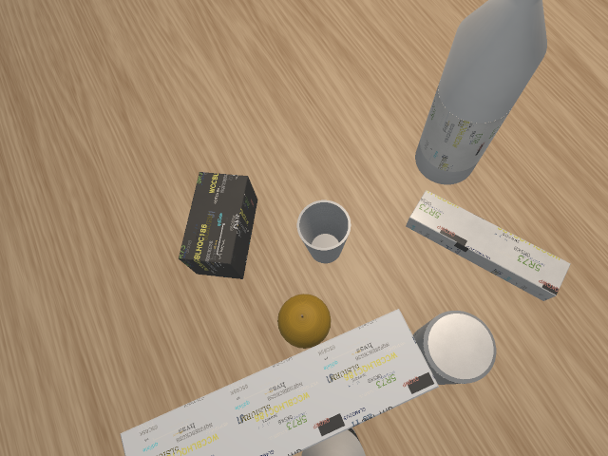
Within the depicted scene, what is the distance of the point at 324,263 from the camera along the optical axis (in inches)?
23.34

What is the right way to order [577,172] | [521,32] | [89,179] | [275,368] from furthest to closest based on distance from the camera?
[89,179]
[577,172]
[521,32]
[275,368]

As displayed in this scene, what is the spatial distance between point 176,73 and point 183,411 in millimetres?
623

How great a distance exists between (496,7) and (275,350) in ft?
1.483

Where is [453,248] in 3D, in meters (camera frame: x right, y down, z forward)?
(0.203, 0.028, 0.574)

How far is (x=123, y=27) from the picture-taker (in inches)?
30.75

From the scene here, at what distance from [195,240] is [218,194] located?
0.227 feet

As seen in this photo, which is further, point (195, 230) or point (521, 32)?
point (195, 230)

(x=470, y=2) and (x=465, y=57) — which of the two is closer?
(x=465, y=57)

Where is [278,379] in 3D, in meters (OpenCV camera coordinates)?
(-0.016, 0.096, 0.267)

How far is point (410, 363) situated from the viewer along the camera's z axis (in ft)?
0.869

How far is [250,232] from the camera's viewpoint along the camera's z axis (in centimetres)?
60.7

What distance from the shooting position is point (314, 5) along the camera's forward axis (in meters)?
0.767

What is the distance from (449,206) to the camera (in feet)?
1.877

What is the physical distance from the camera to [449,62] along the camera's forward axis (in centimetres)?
44.8

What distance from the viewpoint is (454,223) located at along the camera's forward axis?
563 mm

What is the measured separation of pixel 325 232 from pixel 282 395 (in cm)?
35.4
